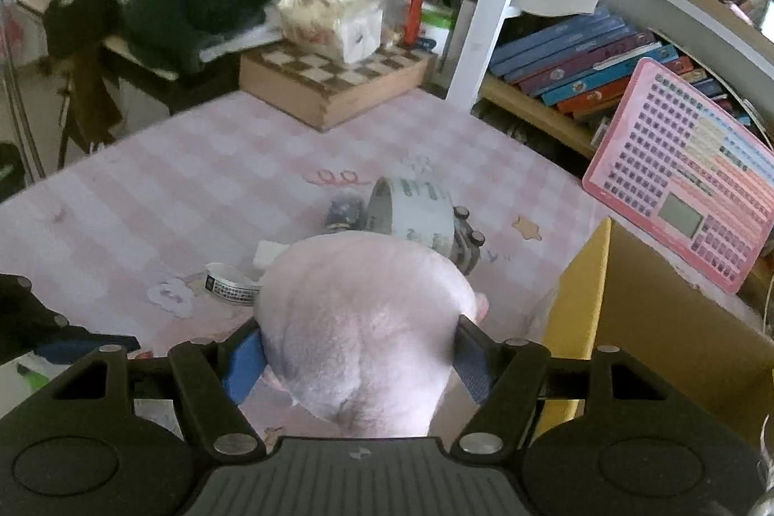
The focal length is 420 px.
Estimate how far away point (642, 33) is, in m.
0.455
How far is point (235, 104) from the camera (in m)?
0.482
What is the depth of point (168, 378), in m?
0.082
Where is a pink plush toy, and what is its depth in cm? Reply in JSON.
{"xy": [357, 314], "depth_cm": 10.8}
